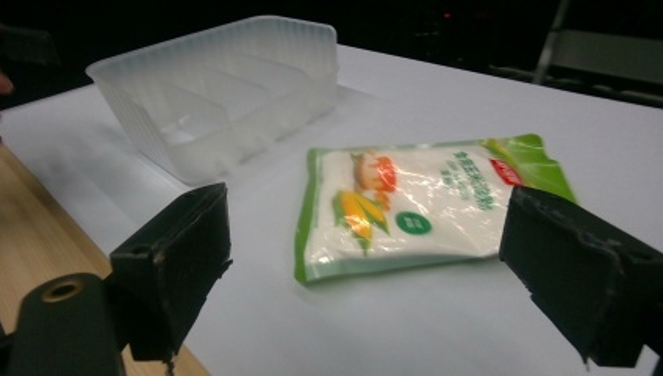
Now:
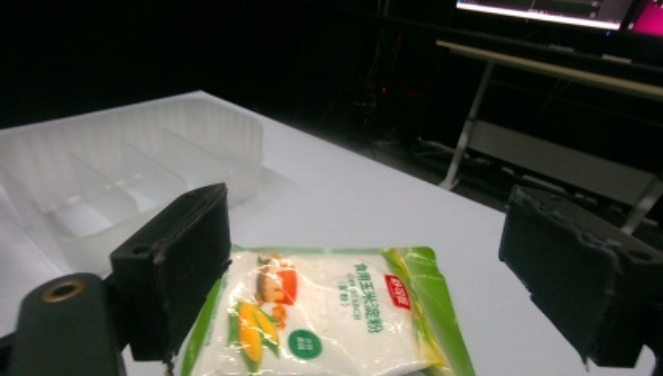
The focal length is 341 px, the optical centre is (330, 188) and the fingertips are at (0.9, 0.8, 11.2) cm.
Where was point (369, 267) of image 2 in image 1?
[470, 153]
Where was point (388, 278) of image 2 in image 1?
[493, 161]
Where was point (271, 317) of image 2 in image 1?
[374, 201]
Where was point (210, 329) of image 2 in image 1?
[315, 214]
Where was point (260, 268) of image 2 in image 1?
[355, 163]
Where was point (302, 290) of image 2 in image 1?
[402, 178]
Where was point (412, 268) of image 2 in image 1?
[518, 157]
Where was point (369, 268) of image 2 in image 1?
[470, 155]
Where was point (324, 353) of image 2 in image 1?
[434, 229]
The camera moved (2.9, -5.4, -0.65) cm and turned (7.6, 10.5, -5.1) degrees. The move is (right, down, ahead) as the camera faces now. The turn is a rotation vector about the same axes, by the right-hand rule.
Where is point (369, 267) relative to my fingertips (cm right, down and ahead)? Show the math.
In image 1: (470, 153)
Lens distortion: small
Without the rotation = (470, 153) rotated by (-7.6, -10.5, 5.1) degrees = (402, 208)
Parallax in y = 208 − 267 = -59 px
Pixels from centre = 208 − 188 = 20 px
Depth = (focal length × move down − pixels from centre × move ahead) / parallax = (341 × (-5.4) − 20 × (-0.65)) / (-59) = (-1841.4 − (-13)) / (-59) = -1828.4 / (-59) = 31.0 cm
Right of the camera = (x − centre x) × depth / focal length = (369 − 330) × 31.0 / 341 = 3.5 cm
Down from the camera = (y − centre y) × depth / focal length = (267 − 188) × 31.0 / 341 = 7.2 cm
From the fingertips = (right, down, depth) − fingertips = (3.5, 7.2, 31.0) − (0.9, 0.8, 11.2) = (2.6, 6.4, 19.8) cm
Between the fingers? no
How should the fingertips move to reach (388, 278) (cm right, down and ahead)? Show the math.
In image 1: (493, 161)
Lens distortion: small
Without the rotation = (493, 161) rotated by (-7.6, -10.5, 5.1) degrees = (421, 218)
Parallax in y = 218 − 278 = -60 px
Pixels from centre = 218 − 188 = 30 px
Depth = (focal length × move down − pixels from centre × move ahead) / parallax = (341 × (-5.4) − 30 × (-0.65)) / (-60) = (-1841.4 − (-19.5)) / (-60) = -1821.9 / (-60) = 30.4 cm
Right of the camera = (x − centre x) × depth / focal length = (388 − 330) × 30.4 / 341 = 5.2 cm
Down from the camera = (y − centre y) × depth / focal length = (278 − 188) × 30.4 / 341 = 8.0 cm
From the fingertips = (right, down, depth) − fingertips = (5.2, 8.0, 30.4) − (0.9, 0.8, 11.2) = (4.3, 7.2, 19.2) cm
Between the fingers? no
